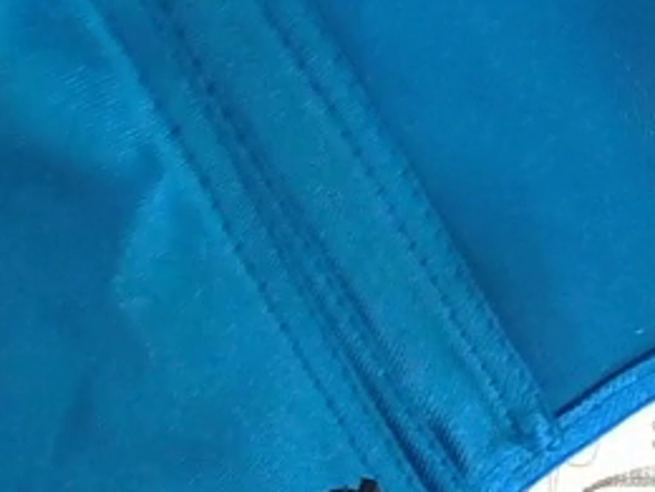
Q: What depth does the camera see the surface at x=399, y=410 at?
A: 0.180 meters, roughly.
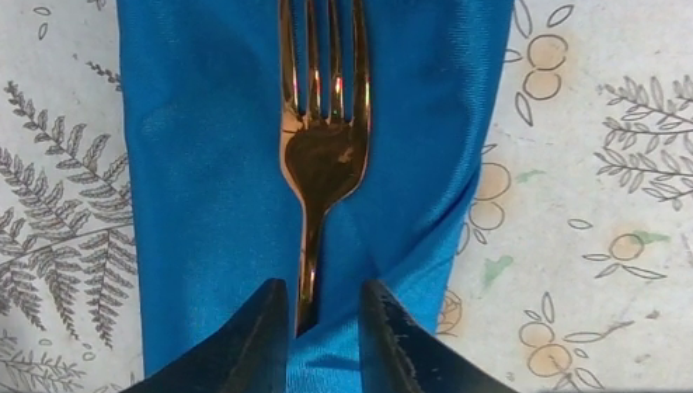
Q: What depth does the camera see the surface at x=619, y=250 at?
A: 0.170 meters, roughly.
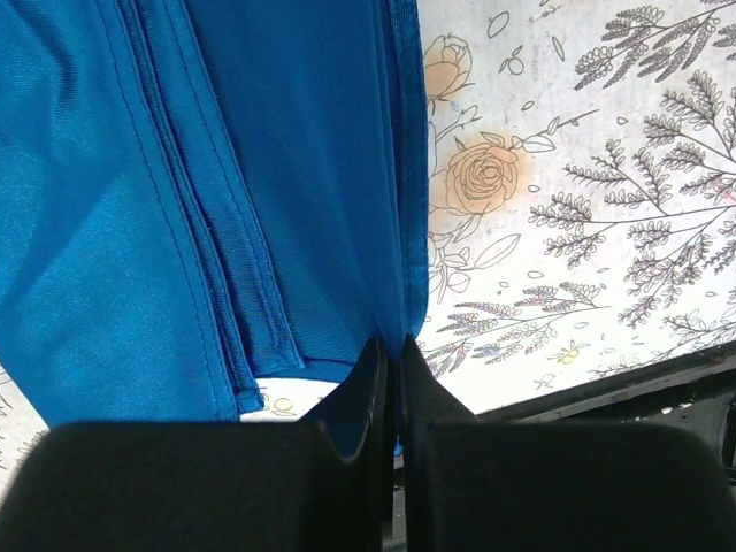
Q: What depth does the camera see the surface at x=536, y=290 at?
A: 0.199 meters, roughly.
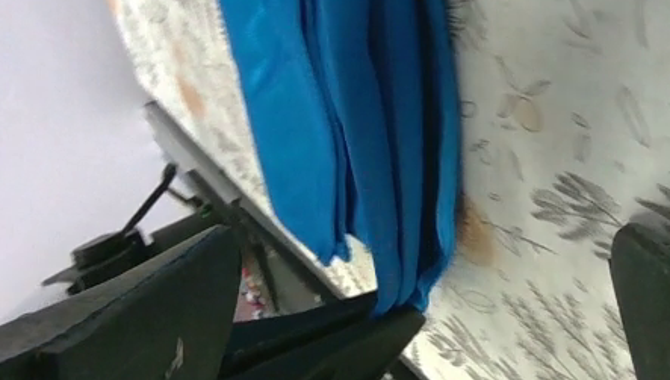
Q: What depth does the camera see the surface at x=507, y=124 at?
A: 0.167 meters, roughly.
